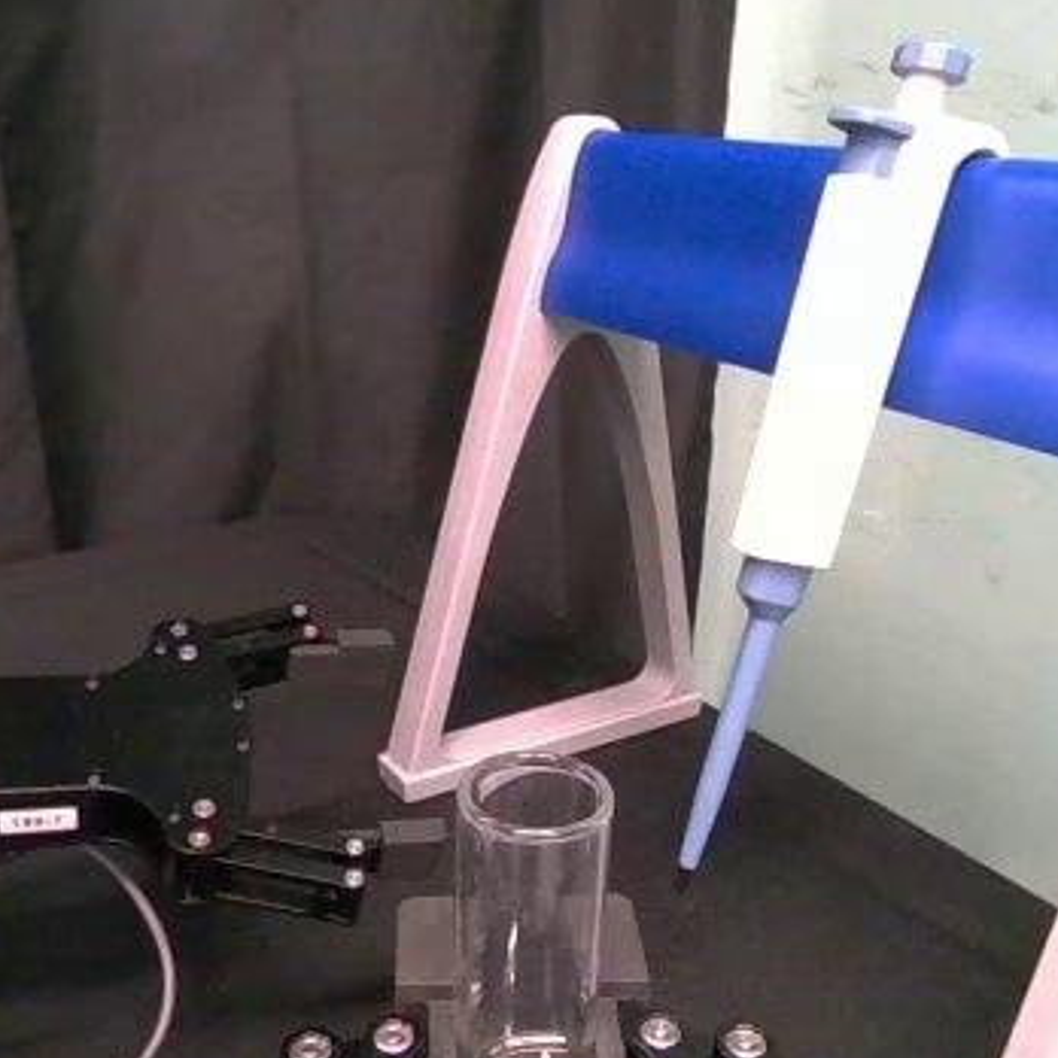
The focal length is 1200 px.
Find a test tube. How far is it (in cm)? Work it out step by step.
Position in the image: (530, 861)
Edges: (460, 965), (597, 965)
Size in pixels = 597 − 460 = 137 px
Physical size ≈ 1.6 cm
Distance from the camera = focal length × physical size / size in pixels = 1200 × 1.6 / 137 = 14.0 cm
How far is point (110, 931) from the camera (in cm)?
44.2
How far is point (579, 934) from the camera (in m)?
0.14
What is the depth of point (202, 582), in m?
0.74
